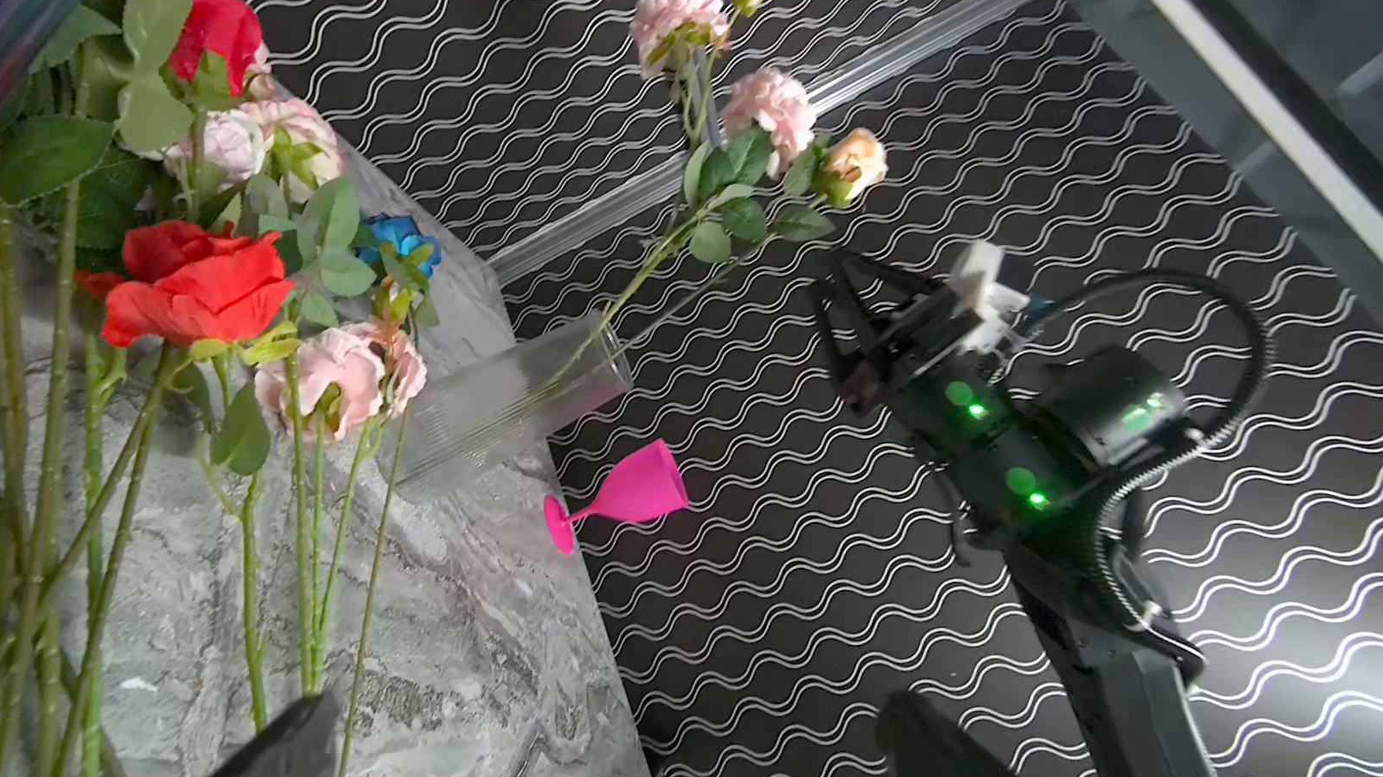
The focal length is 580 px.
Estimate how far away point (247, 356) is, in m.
0.288
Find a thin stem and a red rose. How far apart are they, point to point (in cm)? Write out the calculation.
Thin stem: at (354, 694), depth ≈ 33.4 cm
Red rose: at (206, 291), depth ≈ 25.3 cm
Difference across the image ≈ 21.1 cm
Depth difference = 33.4 − 25.3 = 8.1 cm
Straight-line distance = √(difference across the image² + depth difference²) = √(21.1² + 8.1²) = 22.6 cm
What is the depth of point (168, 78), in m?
0.288
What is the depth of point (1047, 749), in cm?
62.4
